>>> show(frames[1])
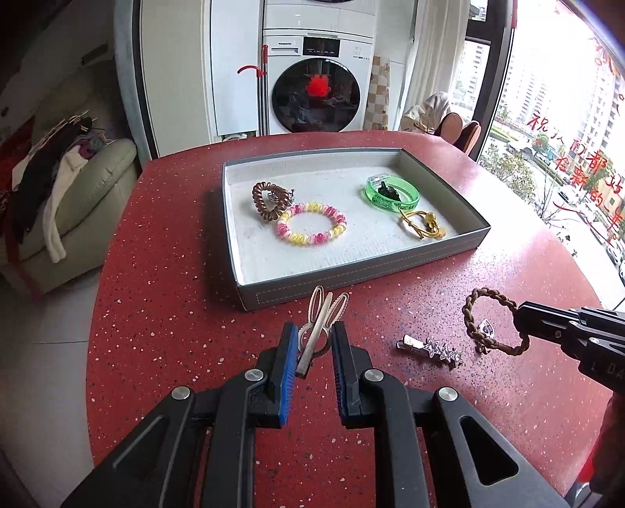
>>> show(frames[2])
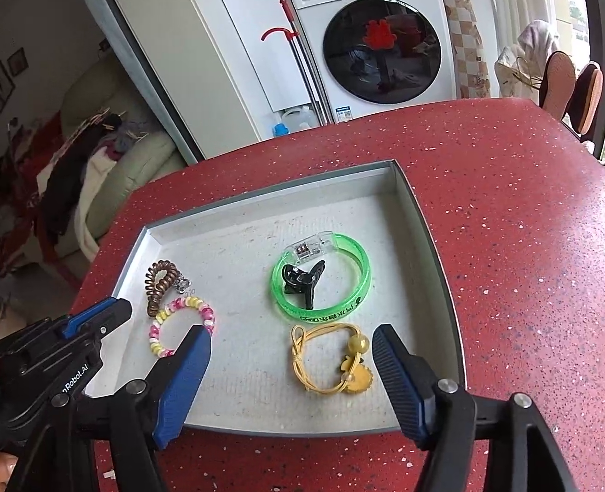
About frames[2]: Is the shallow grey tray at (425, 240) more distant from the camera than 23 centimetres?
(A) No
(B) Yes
A
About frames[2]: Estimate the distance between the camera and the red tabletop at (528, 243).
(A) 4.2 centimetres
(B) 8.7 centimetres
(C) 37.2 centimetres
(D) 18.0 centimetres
D
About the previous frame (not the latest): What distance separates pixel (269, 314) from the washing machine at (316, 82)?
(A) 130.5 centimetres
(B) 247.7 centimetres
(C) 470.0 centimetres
A
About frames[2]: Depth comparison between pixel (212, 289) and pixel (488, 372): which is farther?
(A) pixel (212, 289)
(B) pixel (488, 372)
A
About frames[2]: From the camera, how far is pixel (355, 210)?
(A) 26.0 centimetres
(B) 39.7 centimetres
A
